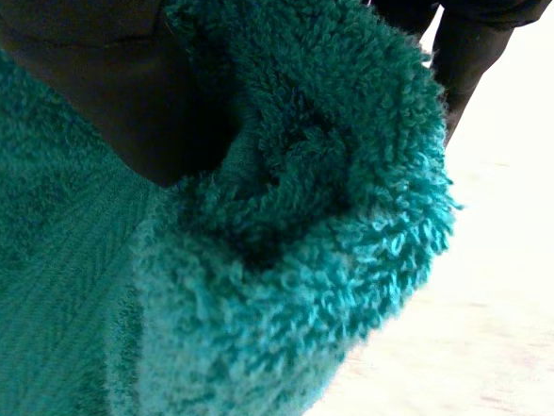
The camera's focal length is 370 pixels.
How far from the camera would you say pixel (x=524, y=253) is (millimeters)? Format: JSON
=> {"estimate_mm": 550}
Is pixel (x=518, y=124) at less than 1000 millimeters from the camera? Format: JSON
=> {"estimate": true}
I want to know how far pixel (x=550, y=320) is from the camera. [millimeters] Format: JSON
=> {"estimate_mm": 539}
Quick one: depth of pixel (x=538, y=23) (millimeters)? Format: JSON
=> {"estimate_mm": 597}
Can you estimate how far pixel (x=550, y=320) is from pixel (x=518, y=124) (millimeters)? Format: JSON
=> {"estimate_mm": 299}
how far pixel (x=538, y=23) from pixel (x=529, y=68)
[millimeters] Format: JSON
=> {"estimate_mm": 80}
